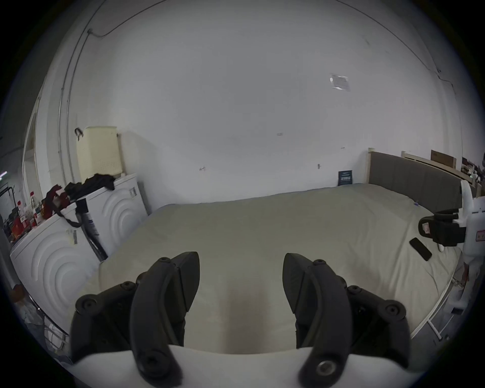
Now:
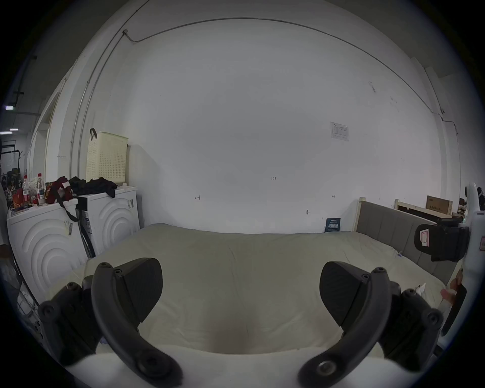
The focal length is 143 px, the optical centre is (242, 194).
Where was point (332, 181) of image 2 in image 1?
[339, 133]
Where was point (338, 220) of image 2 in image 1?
[349, 172]
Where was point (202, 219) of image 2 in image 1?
[211, 191]
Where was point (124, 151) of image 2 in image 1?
[115, 140]
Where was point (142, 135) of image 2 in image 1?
[130, 119]
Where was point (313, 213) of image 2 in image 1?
[325, 167]
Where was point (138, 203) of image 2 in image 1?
[141, 189]
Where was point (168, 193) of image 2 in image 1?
[169, 171]
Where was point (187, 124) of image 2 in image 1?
[177, 95]
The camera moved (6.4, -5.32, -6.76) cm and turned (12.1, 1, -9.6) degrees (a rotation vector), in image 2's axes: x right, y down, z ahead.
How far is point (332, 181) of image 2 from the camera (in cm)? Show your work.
In image 1: (339, 133)
Lens distortion: too large to triangulate
Estimated depth ≈ 115.8 cm
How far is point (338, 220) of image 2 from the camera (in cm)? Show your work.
In image 1: (349, 172)
Lens distortion: too large to triangulate
Estimated depth ≈ 119.6 cm
